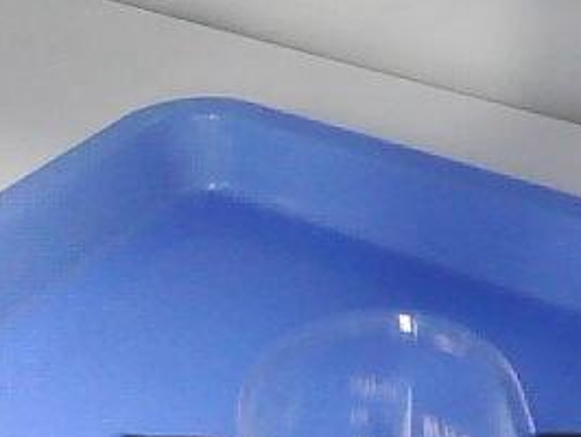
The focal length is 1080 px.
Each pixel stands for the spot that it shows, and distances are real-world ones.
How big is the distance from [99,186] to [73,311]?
0.162ft

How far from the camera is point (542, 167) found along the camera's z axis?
0.435m

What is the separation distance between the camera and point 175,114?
1.359 ft

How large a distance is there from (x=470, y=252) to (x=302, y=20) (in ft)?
0.681

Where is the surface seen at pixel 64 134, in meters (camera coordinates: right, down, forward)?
(-0.096, -0.036, 0.472)

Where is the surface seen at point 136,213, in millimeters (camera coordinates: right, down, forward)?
(-57, -2, 407)

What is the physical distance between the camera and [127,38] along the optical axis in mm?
552

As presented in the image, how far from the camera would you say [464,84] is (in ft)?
1.637

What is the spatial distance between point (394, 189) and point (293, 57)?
0.531 ft

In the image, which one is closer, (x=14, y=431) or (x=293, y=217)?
(x=14, y=431)

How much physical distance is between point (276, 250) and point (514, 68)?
0.524 feet

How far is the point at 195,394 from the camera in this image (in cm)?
33.3

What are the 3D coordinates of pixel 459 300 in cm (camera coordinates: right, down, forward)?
(5.7, 2.8, 36.0)

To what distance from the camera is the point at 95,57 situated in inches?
21.04

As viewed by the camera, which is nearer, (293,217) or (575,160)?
(293,217)

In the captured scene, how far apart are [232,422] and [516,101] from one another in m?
0.234

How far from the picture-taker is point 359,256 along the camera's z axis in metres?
0.383

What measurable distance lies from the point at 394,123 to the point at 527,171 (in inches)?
2.65

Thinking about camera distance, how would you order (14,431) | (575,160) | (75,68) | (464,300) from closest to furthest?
(14,431) < (464,300) < (575,160) < (75,68)

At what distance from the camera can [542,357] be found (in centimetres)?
33.5

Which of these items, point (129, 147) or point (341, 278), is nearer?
point (341, 278)

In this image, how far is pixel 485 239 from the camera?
0.365 m

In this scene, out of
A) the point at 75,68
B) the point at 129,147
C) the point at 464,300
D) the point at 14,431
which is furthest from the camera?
the point at 75,68
